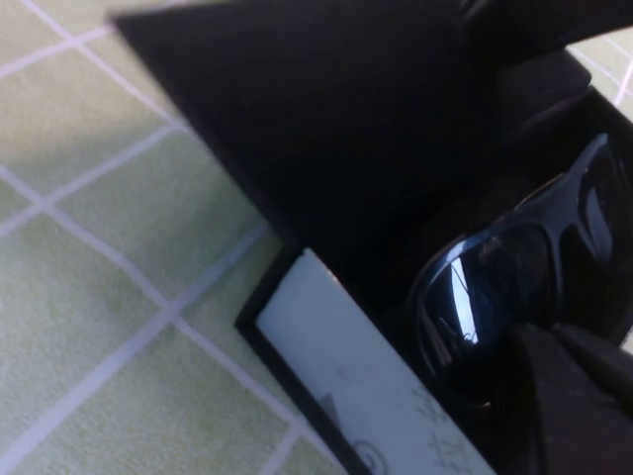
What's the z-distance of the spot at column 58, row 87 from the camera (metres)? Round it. Approximately 0.16 metres.
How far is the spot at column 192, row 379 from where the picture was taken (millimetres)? Approximately 130 millimetres.
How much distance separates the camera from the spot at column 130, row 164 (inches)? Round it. Approximately 6 inches.
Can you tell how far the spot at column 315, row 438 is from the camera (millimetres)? Approximately 134 millimetres.
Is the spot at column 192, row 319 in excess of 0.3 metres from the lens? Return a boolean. False
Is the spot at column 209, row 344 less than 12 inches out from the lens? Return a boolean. True
